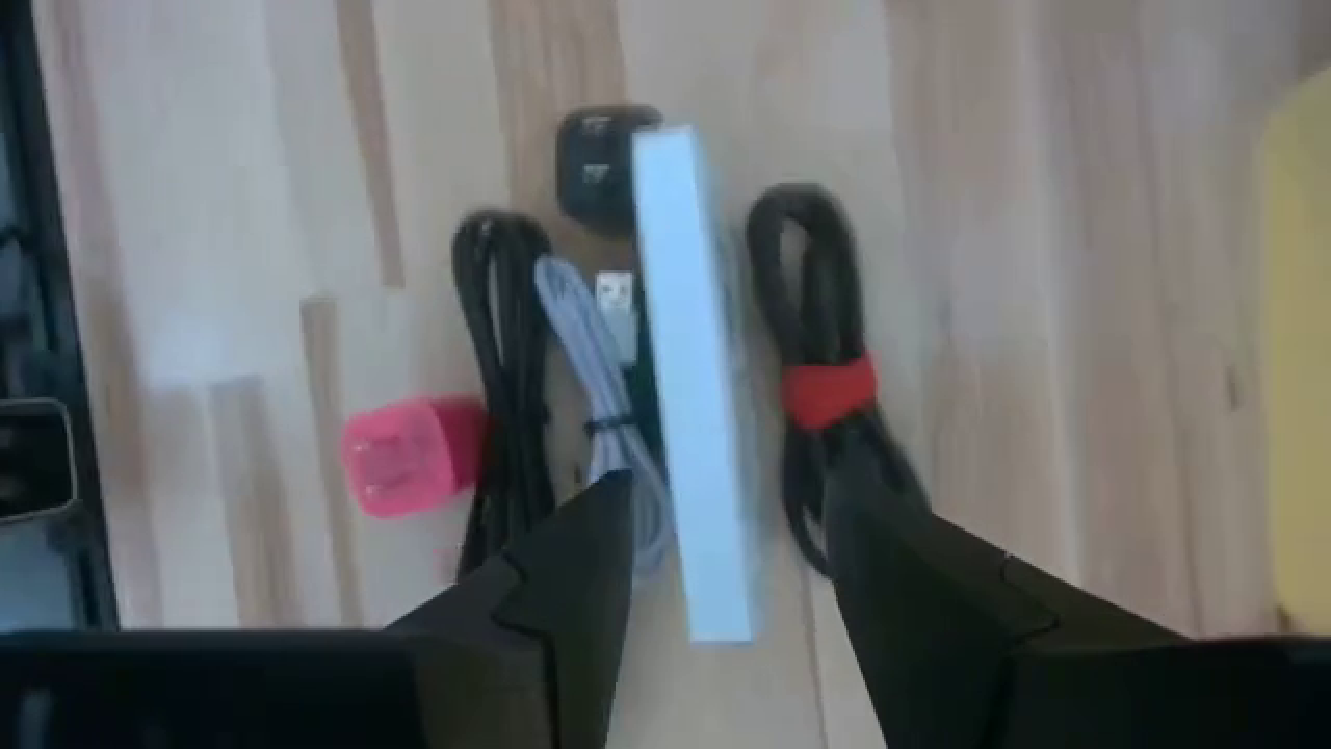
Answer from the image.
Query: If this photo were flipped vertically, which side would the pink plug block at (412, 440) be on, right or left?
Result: Left
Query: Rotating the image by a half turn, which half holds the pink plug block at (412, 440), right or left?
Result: Right
